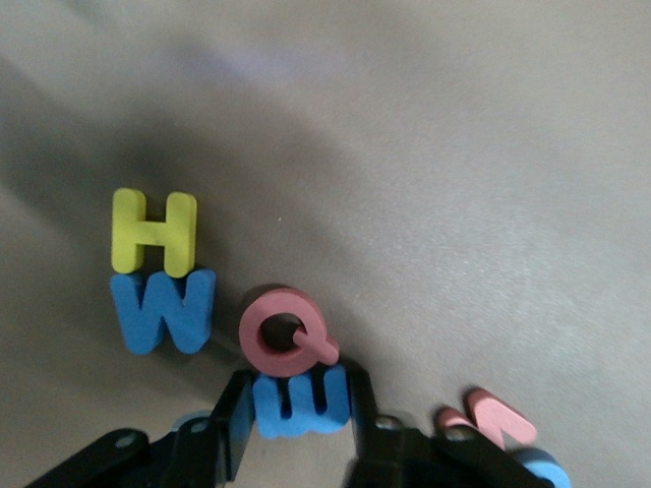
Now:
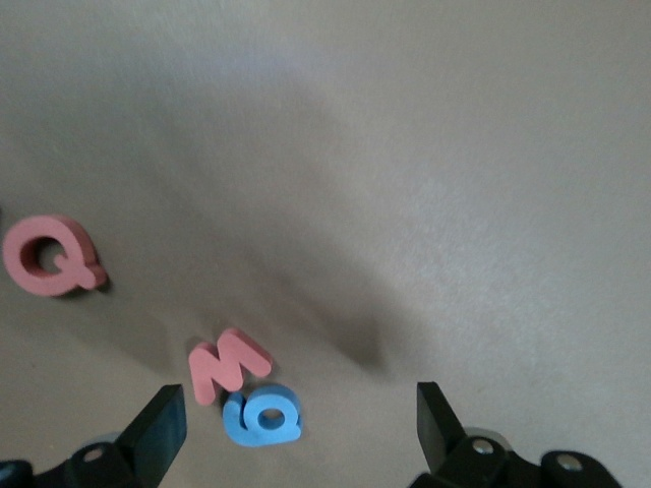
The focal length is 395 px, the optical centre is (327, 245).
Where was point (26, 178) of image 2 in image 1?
[250, 253]
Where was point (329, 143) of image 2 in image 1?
[572, 178]
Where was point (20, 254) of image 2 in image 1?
[258, 336]
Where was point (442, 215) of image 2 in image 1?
out of view
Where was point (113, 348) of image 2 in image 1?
[349, 425]
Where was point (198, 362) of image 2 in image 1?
hidden
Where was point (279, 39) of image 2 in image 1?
[510, 75]
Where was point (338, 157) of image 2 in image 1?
[584, 191]
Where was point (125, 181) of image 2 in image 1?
[355, 244]
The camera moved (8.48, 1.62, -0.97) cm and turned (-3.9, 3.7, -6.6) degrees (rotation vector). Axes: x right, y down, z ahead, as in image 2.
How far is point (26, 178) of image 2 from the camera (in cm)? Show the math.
Match in image 1: (250, 253)
Lens distortion: small
Without the rotation = (250, 253) rotated by (3.9, -3.7, 6.6) degrees = (224, 216)
Shift in x = 224 − 26 = 198 px
Pixels from centre = 224 − 327 = -103 px
Depth = (focal length × move right − pixels from centre × move ahead) / shift = (395 × 8.48 − (-103) × (-0.97)) / 198 = (3349.6 − 99.91) / 198 = 3249.69 / 198 = 16.4 cm
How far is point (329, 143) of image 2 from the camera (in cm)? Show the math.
Match in image 1: (572, 178)
Lens distortion: small
Without the rotation = (572, 178) rotated by (3.9, -3.7, 6.6) degrees = (548, 180)
Shift in x = 548 − 329 = 219 px
Pixels from centre = 548 − 327 = 221 px
Depth = (focal length × move right − pixels from centre × move ahead) / shift = (395 × 8.48 − 221 × (-0.97)) / 219 = (3349.6 − (-214.37)) / 219 = 3563.97 / 219 = 16.3 cm
